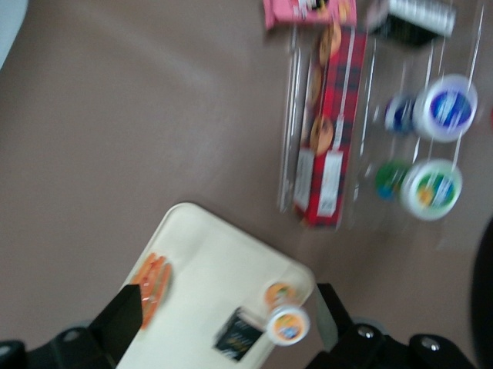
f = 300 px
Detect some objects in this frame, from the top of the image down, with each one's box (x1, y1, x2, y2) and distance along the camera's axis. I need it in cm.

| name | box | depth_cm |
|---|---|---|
| clear plastic bin | [279, 0, 484, 233] | 43.9 |
| small black box | [366, 0, 456, 46] | 30.1 |
| red plaid cookie box | [293, 25, 367, 227] | 33.0 |
| white lidded bottle | [412, 75, 478, 142] | 28.7 |
| white lidded bottle | [400, 159, 462, 221] | 29.7 |
| white tray | [117, 203, 314, 369] | 47.9 |
| white lidded bottle | [265, 283, 310, 346] | 40.8 |
| small black box | [214, 308, 263, 361] | 46.8 |

